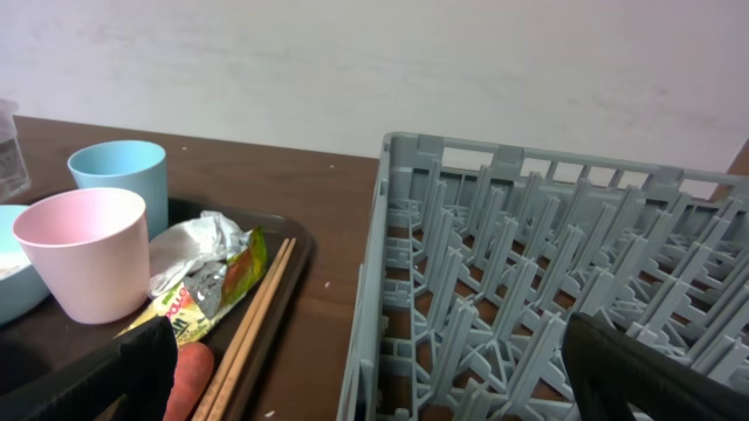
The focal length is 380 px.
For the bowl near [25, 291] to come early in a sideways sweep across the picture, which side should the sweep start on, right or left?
Left
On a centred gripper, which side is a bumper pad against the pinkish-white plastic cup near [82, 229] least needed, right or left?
Right
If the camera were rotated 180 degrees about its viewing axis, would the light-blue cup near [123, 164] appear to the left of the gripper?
No
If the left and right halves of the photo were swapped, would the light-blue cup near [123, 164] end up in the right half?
Yes
